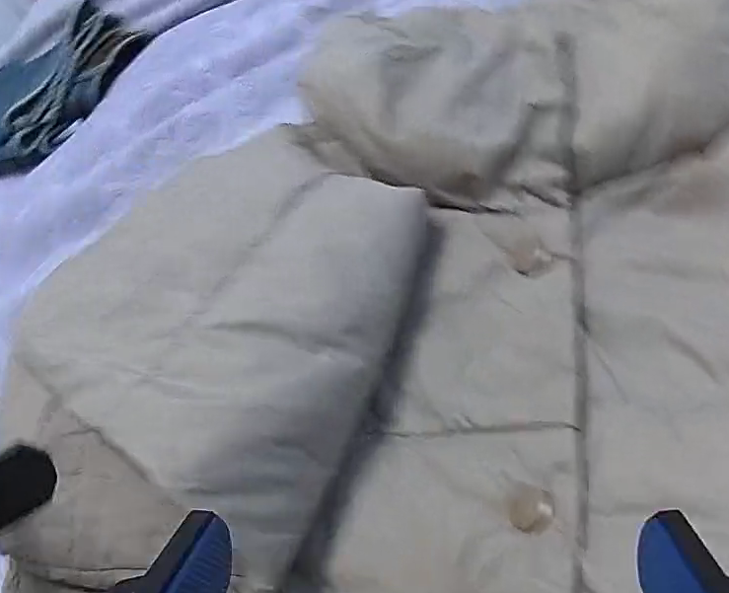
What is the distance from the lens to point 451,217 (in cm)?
23.6

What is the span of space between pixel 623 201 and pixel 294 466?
14.7 centimetres

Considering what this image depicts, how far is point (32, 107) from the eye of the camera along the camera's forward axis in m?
0.549

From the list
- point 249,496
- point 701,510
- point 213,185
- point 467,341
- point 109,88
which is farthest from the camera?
point 109,88

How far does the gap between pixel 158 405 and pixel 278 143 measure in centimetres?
14.3

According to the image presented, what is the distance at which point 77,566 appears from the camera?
20.3 centimetres

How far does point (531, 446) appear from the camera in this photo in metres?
0.175

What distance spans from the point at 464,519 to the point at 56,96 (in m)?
0.585

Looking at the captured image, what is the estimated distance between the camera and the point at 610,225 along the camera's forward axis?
0.673ft

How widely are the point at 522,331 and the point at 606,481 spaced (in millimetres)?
61

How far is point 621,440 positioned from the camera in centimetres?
16.4

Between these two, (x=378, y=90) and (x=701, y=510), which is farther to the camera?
(x=378, y=90)

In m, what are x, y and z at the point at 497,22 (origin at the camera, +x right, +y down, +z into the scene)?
(0.053, -0.116, 0.231)

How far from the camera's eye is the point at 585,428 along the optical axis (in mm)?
171

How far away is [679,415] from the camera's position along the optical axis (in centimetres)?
15.9

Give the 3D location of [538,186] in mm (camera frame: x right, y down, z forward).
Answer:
(64, -42, 218)

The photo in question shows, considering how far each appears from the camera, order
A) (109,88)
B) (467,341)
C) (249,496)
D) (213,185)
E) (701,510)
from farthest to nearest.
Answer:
(109,88)
(213,185)
(467,341)
(249,496)
(701,510)

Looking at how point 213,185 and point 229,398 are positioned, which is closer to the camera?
point 229,398

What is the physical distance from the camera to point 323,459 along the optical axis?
18.5 centimetres

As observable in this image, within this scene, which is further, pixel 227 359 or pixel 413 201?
pixel 413 201

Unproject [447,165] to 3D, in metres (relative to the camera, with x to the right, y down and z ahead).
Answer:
(0.031, -0.050, 0.226)

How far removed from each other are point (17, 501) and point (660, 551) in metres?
0.158

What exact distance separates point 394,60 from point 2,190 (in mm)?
472
